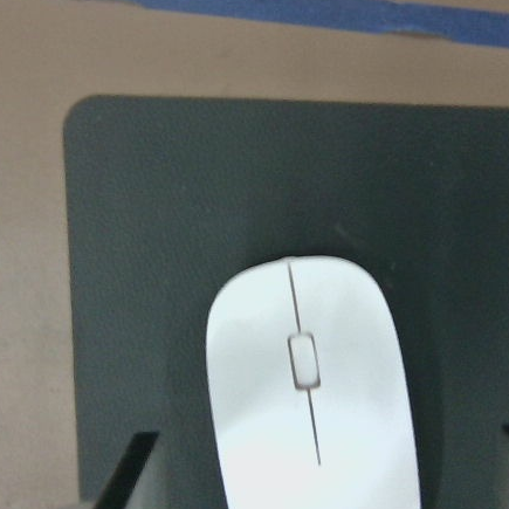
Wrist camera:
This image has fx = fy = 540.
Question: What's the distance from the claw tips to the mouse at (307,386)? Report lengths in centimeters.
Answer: 1.9 cm

